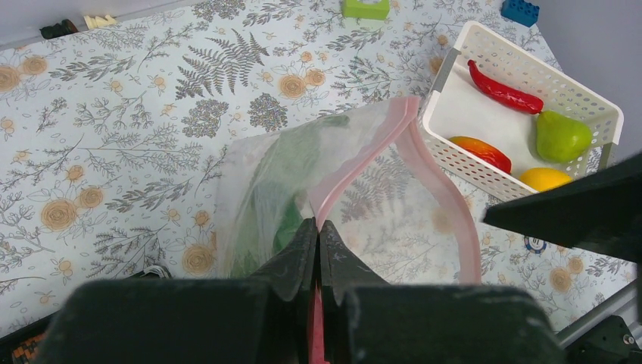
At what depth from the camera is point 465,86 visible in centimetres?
56.2

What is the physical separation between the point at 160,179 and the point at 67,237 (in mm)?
131

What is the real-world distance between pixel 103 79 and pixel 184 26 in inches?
5.55

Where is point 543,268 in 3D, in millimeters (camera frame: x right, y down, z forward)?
(358, 134, 522)

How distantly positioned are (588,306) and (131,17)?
2.785ft

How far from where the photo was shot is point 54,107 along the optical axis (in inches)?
17.14

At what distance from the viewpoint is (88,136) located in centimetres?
43.6

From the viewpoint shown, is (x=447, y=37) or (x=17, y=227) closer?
(x=17, y=227)

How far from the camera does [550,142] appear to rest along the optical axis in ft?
1.71

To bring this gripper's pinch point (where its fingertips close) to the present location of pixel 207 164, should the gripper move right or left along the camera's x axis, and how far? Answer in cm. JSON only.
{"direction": "left", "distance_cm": 16.0}

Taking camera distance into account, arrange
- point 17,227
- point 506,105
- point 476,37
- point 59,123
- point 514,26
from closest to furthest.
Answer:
point 17,227, point 59,123, point 476,37, point 506,105, point 514,26

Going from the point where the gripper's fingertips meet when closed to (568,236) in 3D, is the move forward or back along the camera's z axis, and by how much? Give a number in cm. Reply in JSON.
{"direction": "forward", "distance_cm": 3.7}

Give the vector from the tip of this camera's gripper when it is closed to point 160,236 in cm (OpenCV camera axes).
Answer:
(-21.2, 4.8, 27.8)

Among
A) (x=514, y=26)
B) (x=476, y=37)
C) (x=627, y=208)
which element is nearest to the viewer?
(x=627, y=208)

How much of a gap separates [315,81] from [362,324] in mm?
515

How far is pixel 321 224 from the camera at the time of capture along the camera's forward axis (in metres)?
0.13

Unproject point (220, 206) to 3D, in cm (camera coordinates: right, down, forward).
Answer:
(-14.0, 2.9, 44.7)

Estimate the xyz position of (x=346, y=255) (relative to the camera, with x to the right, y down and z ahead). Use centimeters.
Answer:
(0.7, 2.1, 10.0)

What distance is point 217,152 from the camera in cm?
46.4

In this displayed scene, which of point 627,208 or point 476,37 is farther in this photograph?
point 476,37

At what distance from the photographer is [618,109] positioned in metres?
0.51

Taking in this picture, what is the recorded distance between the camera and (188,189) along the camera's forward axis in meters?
0.45

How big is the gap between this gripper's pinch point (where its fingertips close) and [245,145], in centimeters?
34.4

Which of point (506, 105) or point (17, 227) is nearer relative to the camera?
point (17, 227)

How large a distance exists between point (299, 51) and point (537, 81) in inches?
15.42

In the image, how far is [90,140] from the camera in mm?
435

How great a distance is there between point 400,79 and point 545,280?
0.40 meters
